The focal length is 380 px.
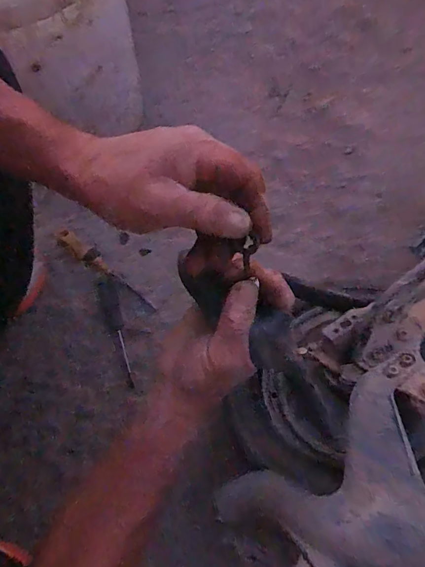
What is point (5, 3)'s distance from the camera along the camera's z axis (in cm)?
40.2

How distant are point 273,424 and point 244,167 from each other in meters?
0.333

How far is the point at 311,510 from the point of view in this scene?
396 millimetres

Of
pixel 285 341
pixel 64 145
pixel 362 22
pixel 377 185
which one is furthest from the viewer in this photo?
pixel 362 22

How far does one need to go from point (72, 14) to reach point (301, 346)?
0.491 meters

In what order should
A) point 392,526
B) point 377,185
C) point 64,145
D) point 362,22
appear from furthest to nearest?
point 362,22
point 377,185
point 392,526
point 64,145

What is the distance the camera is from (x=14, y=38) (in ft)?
1.432

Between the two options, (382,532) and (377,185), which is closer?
(382,532)

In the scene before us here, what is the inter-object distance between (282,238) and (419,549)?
1.593ft

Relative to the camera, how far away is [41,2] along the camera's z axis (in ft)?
1.369

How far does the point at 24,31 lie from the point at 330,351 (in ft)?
1.691

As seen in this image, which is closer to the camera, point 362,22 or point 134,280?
point 134,280

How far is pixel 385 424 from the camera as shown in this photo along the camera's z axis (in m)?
0.406

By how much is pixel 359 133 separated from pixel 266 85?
0.723ft

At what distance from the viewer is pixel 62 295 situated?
2.178ft

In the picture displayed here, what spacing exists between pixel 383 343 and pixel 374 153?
1.646 ft

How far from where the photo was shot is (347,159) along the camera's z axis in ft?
2.512

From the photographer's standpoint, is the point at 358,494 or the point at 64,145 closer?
the point at 64,145

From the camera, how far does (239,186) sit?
0.827ft

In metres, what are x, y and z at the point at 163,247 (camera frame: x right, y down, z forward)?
(-0.087, -0.065, 0.682)

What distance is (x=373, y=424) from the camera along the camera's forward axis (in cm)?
41.1

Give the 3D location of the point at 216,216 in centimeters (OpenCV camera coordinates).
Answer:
(0.3, -4.2, 24.2)

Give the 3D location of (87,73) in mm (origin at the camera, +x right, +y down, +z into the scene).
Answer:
(-176, -297, 540)
